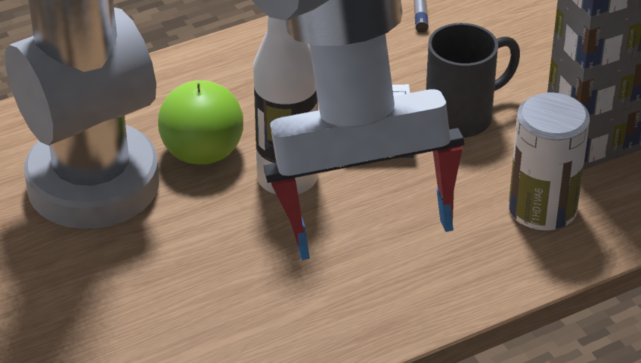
Compared with the battery at (421, 15), is the can at (548, 161) closer to the camera?
yep
please estimate depth for the surface at (624, 31)
(in meters) Reply in plain English.
The depth is 1.61 meters.
From this vantage point, how far off is the mug at (468, 72)? (in meters) Reply in plain English.
About 1.69 meters.
If I'm looking through this camera, how far away is the surface at (595, 29)? (in meters) Reply in plain English.
Estimated at 1.59 meters.
Please tell me the depth of the surface at (538, 189) as seen from the camera. (in meters) Reply in plain English.
Its depth is about 1.61 meters.
I want to know how far the battery at (421, 15) is from the can at (548, 161). (in meters) Reply in plain English.
Looks like 0.35 meters.
In this photo, does the surface at (294, 312) lie less than 1.1 meters from the point the shot was taken from?
nope
